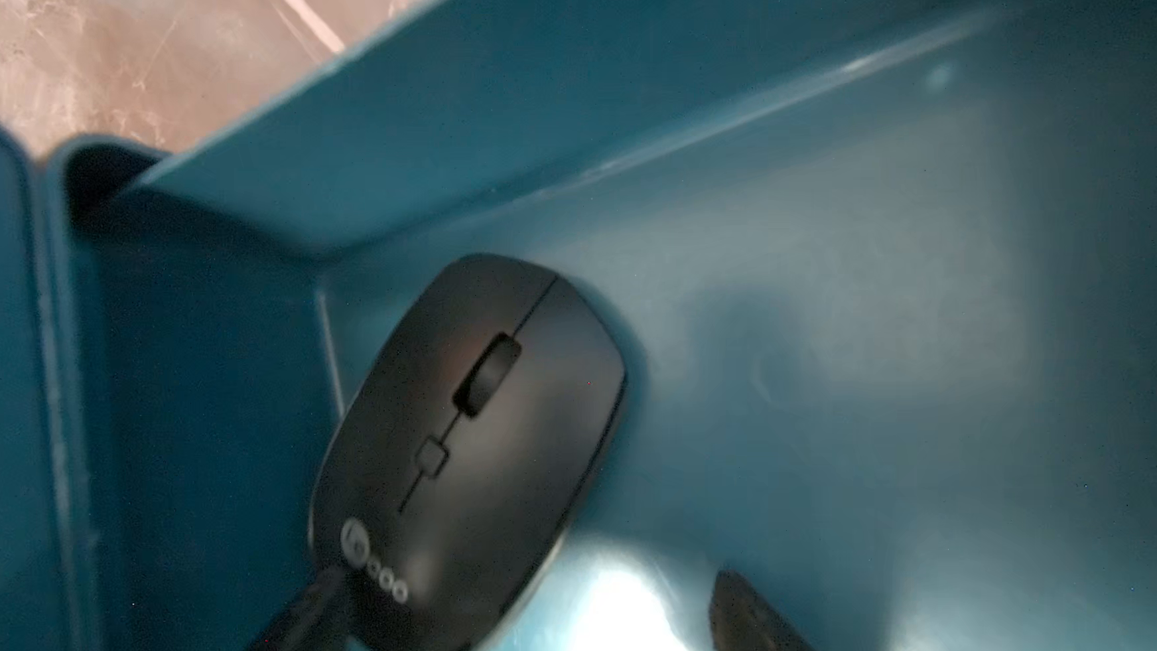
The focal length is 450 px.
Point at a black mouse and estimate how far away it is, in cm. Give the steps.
Pixel: (460, 465)
Opposite edges: (361, 640), (562, 278)
Apparent size = sqrt((562 - 361)^2 + (640 - 278)^2) = 414 px
Actual size ≈ 8.9 cm
Distance from the camera = focal length * actual size / apparent size = 450 * 8.9 / 414 = 9.7 cm
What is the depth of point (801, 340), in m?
0.09
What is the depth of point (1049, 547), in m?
0.08
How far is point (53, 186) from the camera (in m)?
0.08
